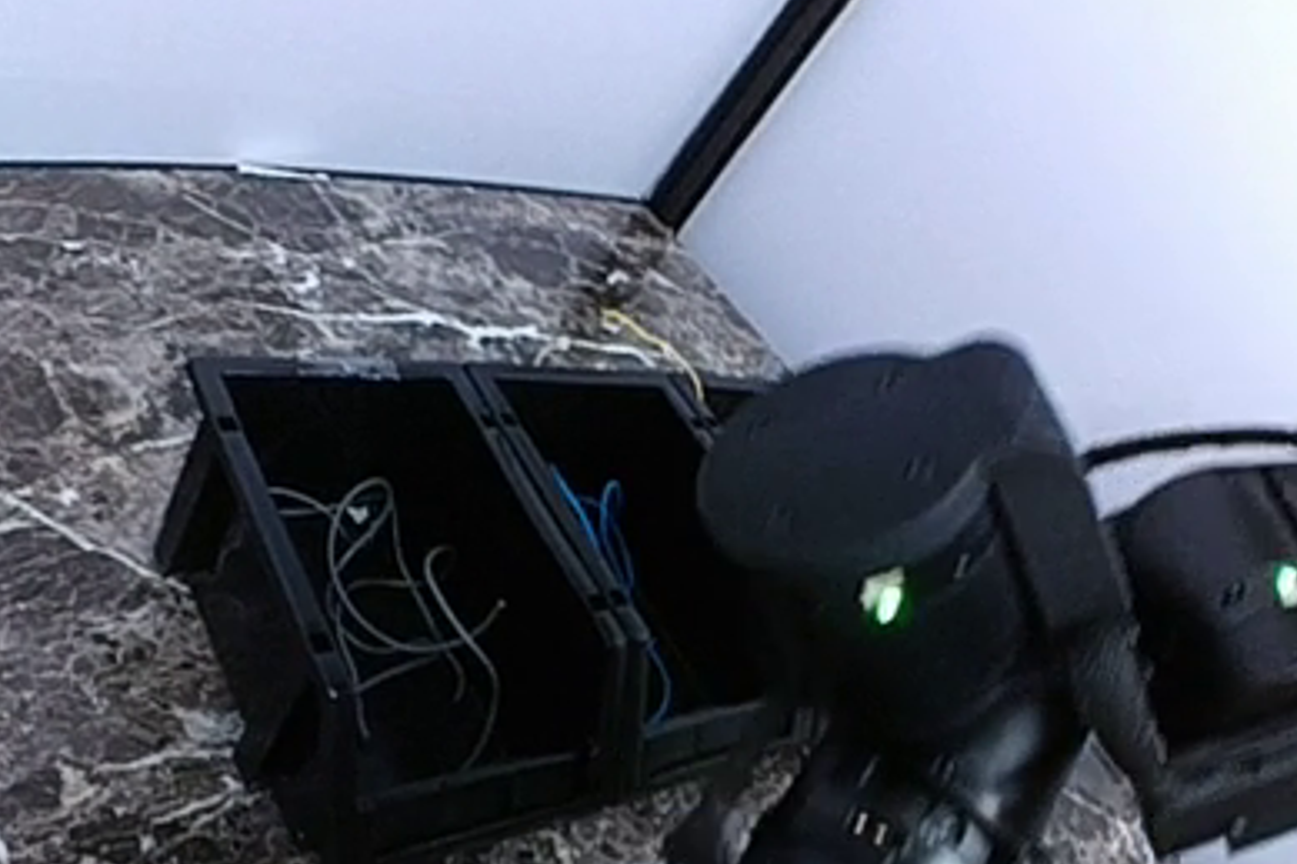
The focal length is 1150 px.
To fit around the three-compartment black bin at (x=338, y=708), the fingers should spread 132 mm.
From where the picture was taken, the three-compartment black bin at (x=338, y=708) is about 318 mm away.
